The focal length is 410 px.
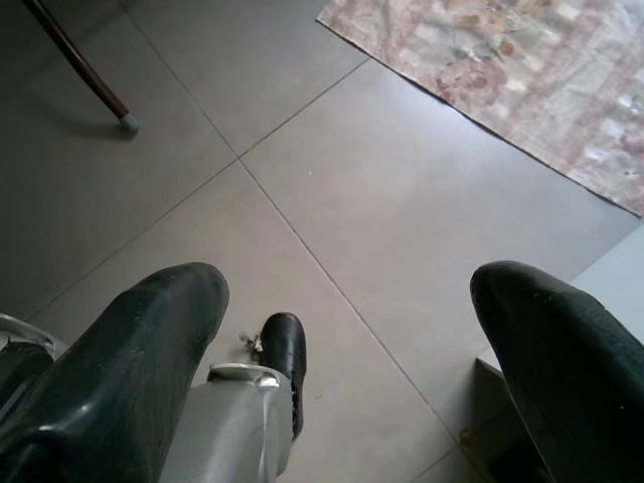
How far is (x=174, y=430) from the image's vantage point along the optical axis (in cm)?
7.6

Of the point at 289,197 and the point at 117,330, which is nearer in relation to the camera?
the point at 117,330

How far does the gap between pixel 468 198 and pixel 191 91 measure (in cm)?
52.3

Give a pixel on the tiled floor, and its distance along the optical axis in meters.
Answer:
(382, 200), 0.685 meters

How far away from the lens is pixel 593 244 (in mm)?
660

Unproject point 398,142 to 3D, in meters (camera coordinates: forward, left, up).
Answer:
(0.694, -0.130, 0.166)

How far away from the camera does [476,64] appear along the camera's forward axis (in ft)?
2.294

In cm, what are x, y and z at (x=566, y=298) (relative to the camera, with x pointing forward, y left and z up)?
(7.1, -4.3, -1.0)

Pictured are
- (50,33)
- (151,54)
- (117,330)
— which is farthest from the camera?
(151,54)

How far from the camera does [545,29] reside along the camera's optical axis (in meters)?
0.698

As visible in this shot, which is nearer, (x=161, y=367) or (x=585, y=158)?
(x=161, y=367)

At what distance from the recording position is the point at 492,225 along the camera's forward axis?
2.203 ft

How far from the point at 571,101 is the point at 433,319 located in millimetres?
440

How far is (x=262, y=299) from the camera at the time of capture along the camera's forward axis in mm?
679

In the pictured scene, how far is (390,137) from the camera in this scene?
696mm

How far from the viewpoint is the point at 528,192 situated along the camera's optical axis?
0.674 metres

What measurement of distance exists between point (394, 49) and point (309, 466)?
2.355 feet

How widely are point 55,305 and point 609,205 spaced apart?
97.6 centimetres
